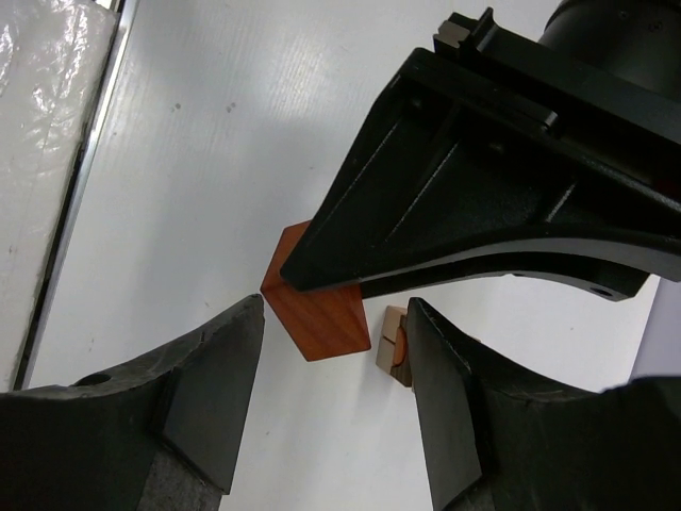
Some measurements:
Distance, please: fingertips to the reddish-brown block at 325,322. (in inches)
The fingertips are 0.6 inches from the reddish-brown block at 325,322.
